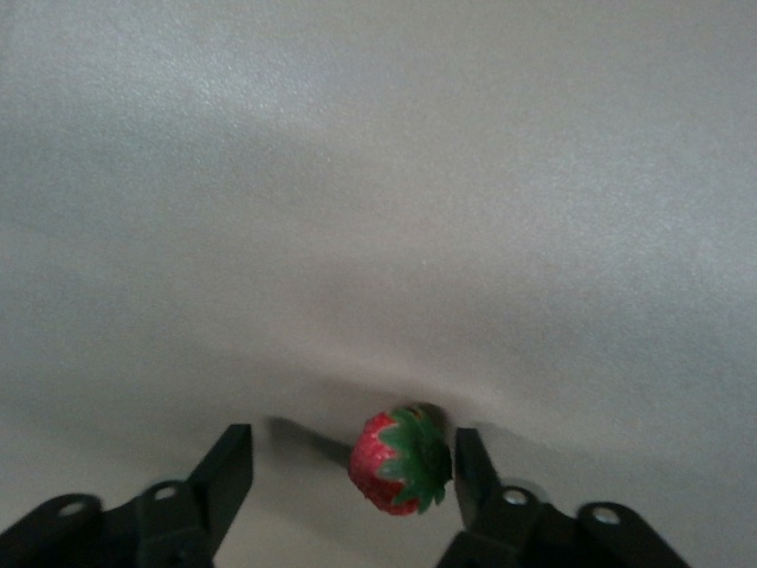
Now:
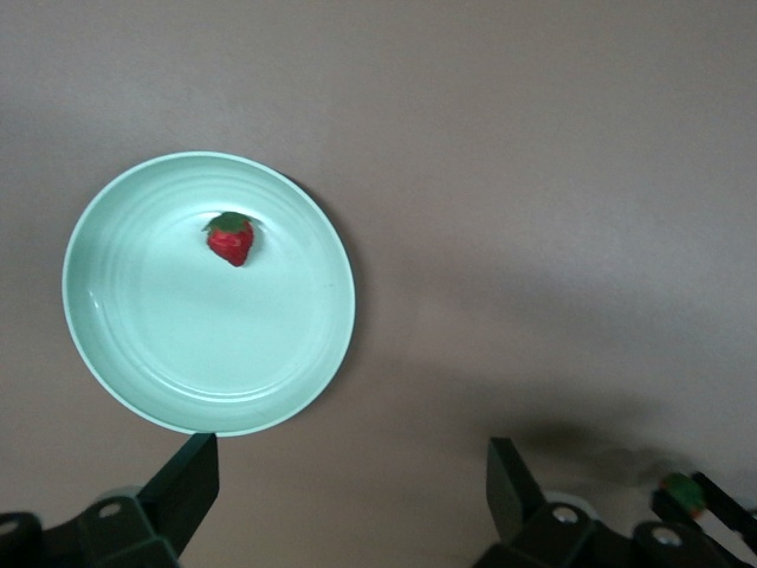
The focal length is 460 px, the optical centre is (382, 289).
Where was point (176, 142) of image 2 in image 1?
out of view
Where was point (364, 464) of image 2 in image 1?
out of view
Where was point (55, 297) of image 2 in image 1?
out of view
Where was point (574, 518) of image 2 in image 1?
on the gripper
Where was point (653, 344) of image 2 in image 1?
[627, 49]
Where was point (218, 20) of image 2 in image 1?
out of view
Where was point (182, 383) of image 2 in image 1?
out of view
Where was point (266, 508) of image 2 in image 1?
out of view
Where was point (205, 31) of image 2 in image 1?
out of view
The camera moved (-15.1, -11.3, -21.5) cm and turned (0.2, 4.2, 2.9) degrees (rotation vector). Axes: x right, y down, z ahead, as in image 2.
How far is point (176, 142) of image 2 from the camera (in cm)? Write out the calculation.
Match in image 1: out of view, so can't triangulate
Depth ≈ 31.6 cm
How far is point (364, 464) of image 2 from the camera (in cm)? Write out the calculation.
Match in image 1: out of view, so can't triangulate
Depth ≈ 36.1 cm
